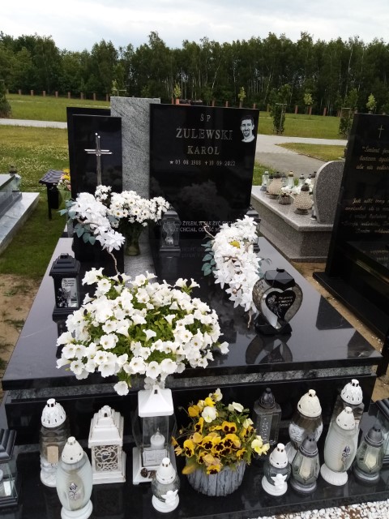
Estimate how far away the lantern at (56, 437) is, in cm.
142.4
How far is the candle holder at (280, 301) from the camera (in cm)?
184.3
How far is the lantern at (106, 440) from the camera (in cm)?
144.6
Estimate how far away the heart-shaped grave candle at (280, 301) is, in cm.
184.3
